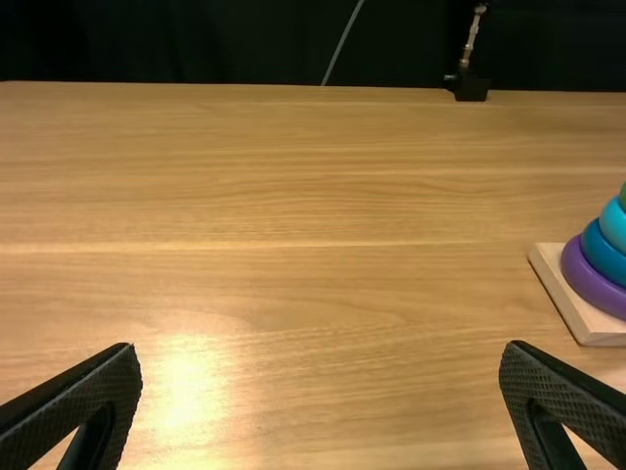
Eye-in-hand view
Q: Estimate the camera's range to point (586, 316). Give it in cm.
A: 25.0
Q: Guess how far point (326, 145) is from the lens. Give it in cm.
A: 44.3
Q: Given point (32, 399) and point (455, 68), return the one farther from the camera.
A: point (455, 68)
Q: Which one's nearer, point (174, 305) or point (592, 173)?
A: point (174, 305)
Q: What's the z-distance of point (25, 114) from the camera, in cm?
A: 47.1
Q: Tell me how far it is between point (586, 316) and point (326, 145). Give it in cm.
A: 29.9
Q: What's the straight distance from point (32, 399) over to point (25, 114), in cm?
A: 54.6
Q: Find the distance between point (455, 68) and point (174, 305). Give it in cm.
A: 56.6
